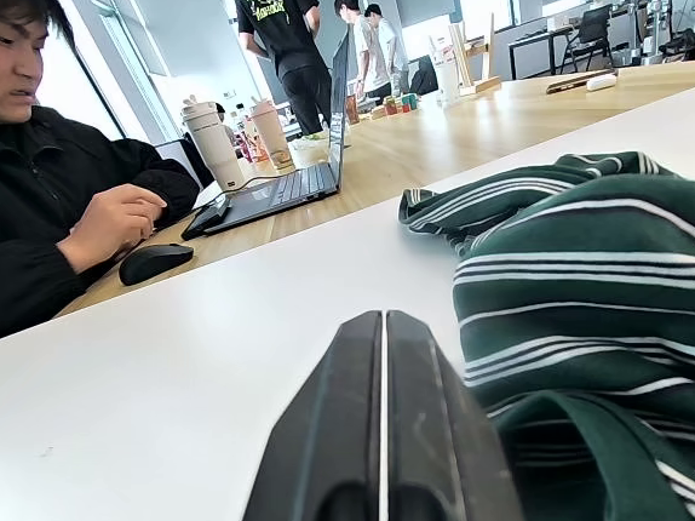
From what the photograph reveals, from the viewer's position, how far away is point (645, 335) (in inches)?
4.13

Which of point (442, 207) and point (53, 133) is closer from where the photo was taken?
point (442, 207)

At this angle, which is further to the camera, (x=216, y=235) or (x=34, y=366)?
(x=216, y=235)

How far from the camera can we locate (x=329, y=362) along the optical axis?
0.215ft

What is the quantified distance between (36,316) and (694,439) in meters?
0.604

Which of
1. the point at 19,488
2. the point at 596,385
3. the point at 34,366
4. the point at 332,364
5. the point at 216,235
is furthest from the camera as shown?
the point at 216,235

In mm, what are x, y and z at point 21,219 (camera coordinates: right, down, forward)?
(-477, -58, 573)

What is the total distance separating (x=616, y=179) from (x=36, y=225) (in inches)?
28.62

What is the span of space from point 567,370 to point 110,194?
67.4cm

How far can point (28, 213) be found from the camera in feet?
1.923

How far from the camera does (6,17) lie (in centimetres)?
54.1

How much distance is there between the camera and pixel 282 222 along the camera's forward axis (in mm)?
550

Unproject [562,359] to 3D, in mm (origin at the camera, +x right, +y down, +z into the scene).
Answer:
(62, 28, 100)

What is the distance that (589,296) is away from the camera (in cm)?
11.3

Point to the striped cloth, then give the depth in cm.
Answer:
(606, 319), 11.0 cm

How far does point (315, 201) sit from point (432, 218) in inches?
13.24

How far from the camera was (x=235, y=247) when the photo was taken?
0.519m

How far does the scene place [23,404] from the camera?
29.8 centimetres
